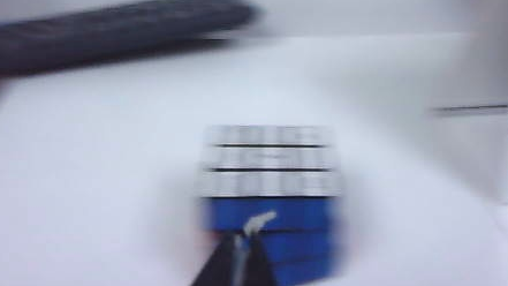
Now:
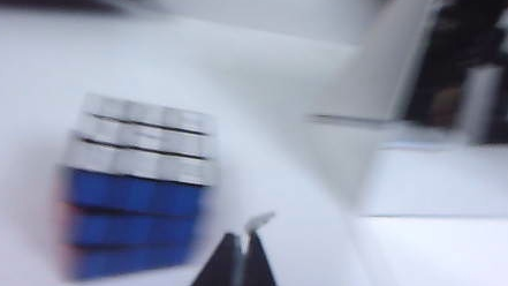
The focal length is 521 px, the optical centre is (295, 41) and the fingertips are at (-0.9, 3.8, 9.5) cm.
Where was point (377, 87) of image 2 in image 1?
[494, 68]
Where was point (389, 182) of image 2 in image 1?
out of view
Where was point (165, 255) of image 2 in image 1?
[307, 269]
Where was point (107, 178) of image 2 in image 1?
[238, 201]
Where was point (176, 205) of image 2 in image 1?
[306, 219]
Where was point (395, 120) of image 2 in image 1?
out of view
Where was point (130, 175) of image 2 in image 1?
[257, 196]
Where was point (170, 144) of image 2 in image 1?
[290, 161]
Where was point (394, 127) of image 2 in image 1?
out of view
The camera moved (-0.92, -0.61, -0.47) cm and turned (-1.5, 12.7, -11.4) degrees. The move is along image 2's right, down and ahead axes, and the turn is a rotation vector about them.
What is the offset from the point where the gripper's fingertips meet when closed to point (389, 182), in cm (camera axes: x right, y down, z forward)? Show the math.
In image 1: out of view, so can't triangulate
Depth ≈ 32.8 cm
Right of the camera = (x − centre x) × depth / focal length = (389 − 295) × 32.8 / 521 = 5.9 cm
Down from the camera = (y − centre y) × depth / focal length = (182 − 41) × 32.8 / 521 = 8.9 cm
Offset = (right, down, depth) − fingertips = (5.9, 8.9, 32.8) − (-0.9, 3.8, 9.5) = (6.8, 5.1, 23.3) cm
Is that point where the fingertips would close? no
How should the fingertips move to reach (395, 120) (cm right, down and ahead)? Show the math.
In image 1: out of view, so can't triangulate
Depth ≈ 32.0 cm
Right of the camera = (x − centre x) × depth / focal length = (395 − 295) × 32.0 / 521 = 6.1 cm
Down from the camera = (y − centre y) × depth / focal length = (120 − 41) × 32.0 / 521 = 4.9 cm
Offset = (right, down, depth) − fingertips = (6.1, 4.9, 32.0) − (-0.9, 3.8, 9.5) = (7.0, 1.1, 22.5) cm
Is that point where the fingertips would close? no
